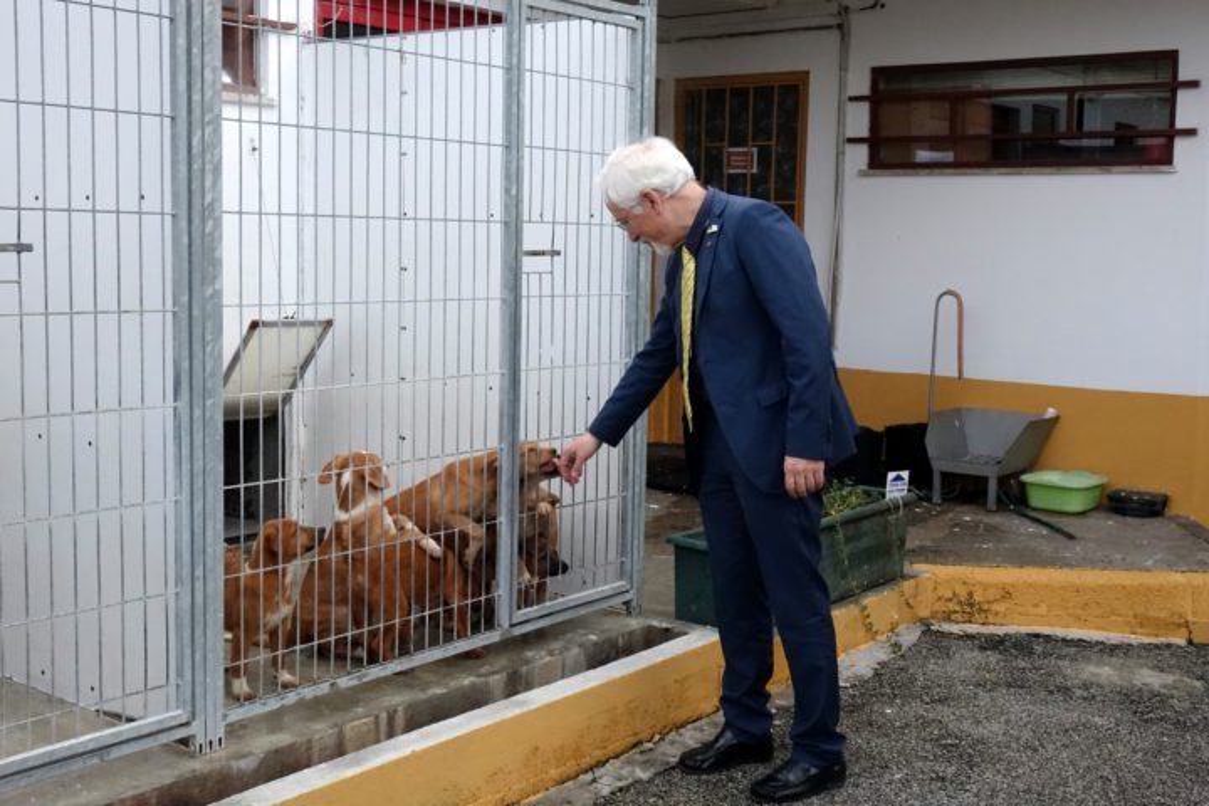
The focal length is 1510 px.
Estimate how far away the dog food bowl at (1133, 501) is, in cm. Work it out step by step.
Edges: (1106, 500), (1168, 505)
Real span ≈ 27.2 cm
Span in pixels = √((1168 − 1106)² + (505 − 500)²) = 62 px
Depth = focal length × real span ÷ span in pixels = 1510 × 27.2 ÷ 62 = 662.5 cm
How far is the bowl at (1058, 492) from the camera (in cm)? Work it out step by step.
Edges: (1020, 480), (1107, 483)
Real span ≈ 38.5 cm
Span in pixels = √((1107 − 1020)² + (483 − 480)²) = 87 px
Depth = focal length × real span ÷ span in pixels = 1510 × 38.5 ÷ 87 = 668.2 cm
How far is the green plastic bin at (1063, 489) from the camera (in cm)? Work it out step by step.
Edges: (1019, 480), (1107, 483)
Real span ≈ 38.7 cm
Span in pixels = √((1107 − 1019)² + (483 − 480)²) = 88 px
Depth = focal length × real span ÷ span in pixels = 1510 × 38.7 ÷ 88 = 664.1 cm
